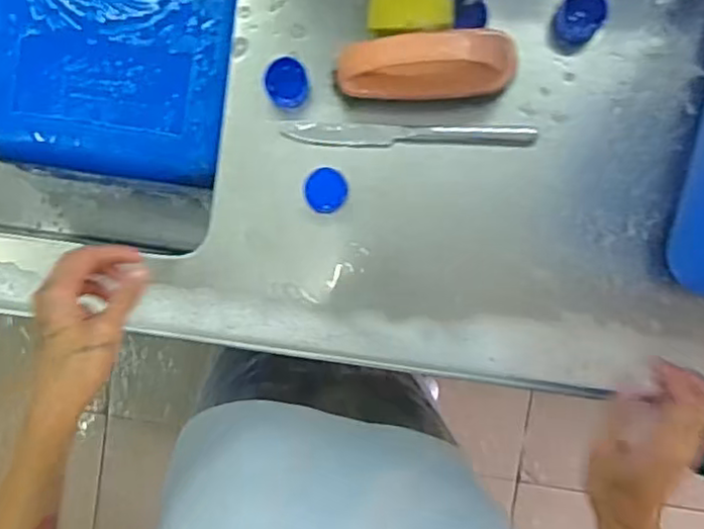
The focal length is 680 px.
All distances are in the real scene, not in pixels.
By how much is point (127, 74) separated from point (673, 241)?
57.8 centimetres

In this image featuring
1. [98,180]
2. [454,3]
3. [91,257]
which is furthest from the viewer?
[98,180]

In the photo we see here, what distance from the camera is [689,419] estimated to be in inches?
20.25

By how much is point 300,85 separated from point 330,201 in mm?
105

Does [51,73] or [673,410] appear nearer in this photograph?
[673,410]

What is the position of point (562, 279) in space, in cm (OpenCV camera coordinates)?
(18.8, 1.6, 62.9)

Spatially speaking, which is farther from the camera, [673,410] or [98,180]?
[98,180]

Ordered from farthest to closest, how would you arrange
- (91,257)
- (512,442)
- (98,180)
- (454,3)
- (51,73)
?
1. (512,442)
2. (98,180)
3. (51,73)
4. (454,3)
5. (91,257)

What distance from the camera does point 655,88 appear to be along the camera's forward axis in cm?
64.4

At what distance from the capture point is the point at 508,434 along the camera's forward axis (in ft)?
4.55

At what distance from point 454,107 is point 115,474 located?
112.0 cm

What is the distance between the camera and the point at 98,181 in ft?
2.96

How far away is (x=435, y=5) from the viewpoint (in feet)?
1.93

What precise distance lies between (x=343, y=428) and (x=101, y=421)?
933mm

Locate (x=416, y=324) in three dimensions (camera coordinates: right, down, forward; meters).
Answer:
(0.059, 0.057, 0.632)

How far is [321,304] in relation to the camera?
637 mm

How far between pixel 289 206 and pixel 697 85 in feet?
1.21

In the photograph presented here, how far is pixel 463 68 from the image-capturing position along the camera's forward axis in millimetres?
585

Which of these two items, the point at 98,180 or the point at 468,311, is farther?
the point at 98,180

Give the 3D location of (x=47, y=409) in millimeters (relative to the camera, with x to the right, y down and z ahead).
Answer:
(-208, 99, 440)

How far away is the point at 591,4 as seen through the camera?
60.0 cm

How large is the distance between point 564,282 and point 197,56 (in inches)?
17.89

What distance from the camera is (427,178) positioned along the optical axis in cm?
62.8
